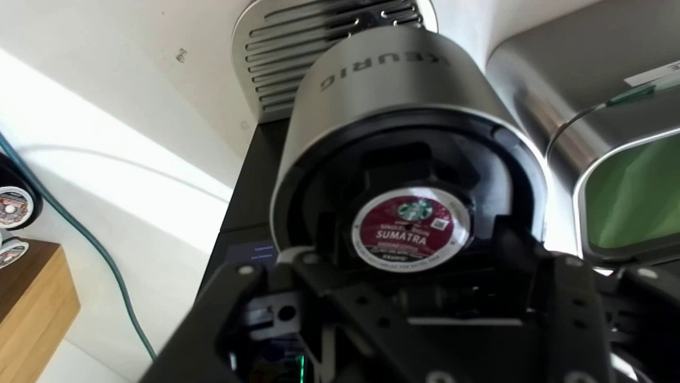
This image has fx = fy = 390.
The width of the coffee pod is 5.1 cm.
